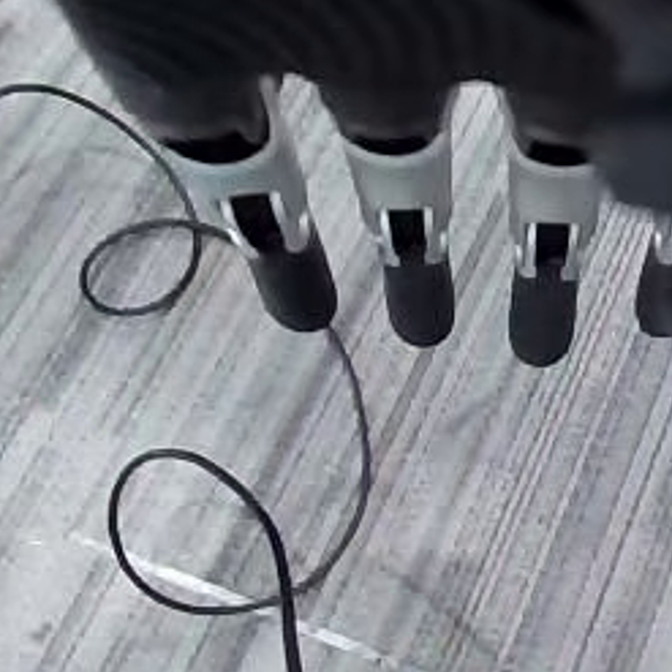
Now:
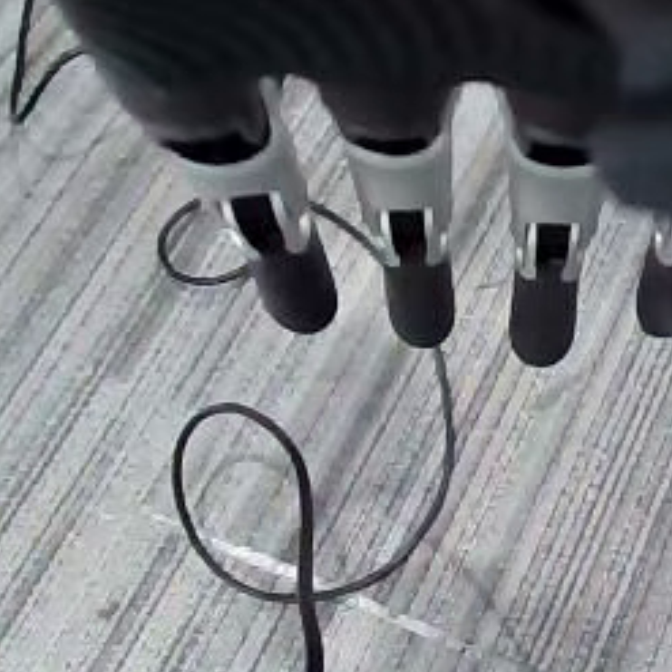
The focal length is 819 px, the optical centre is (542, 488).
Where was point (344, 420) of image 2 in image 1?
[264, 446]
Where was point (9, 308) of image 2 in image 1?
out of view
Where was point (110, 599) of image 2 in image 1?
[42, 622]
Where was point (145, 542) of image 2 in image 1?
[74, 566]
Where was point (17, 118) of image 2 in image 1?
out of view
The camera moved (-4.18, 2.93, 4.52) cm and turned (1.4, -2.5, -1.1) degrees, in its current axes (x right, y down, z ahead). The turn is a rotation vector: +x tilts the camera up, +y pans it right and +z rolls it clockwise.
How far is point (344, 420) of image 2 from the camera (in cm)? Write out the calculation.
Match in image 1: (264, 446)
Lens distortion: small
Without the rotation = (264, 446) rotated by (-1.4, 2.5, 1.1) degrees = (304, 462)
Disparity in y = 462 - 420 = 42 px
Pixels from centre = 462 - 488 = -26 px
Depth = (focal length * move down - pixels from centre * move ahead) / disparity = (819 * 2.93 - (-26) * 4.52) / 42 = (2399.67 - (-117.52)) / 42 = 2517.19 / 42 = 59.9 cm
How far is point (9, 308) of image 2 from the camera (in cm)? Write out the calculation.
Match in image 1: out of view, so can't triangulate
Depth ~ 65.2 cm
